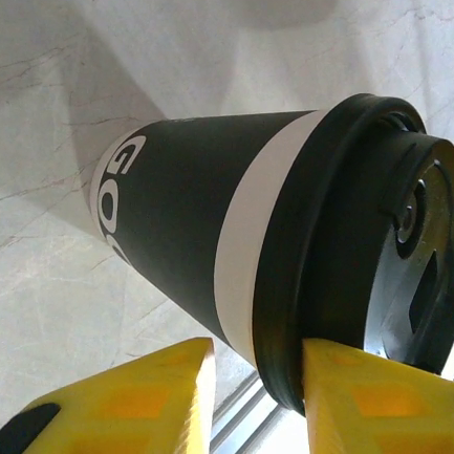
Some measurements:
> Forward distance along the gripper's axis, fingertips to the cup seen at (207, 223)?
0.02 m
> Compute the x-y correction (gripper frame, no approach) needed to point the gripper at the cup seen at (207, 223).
left by 0.01 m and up by 0.02 m
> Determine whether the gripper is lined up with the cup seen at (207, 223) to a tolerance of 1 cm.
no
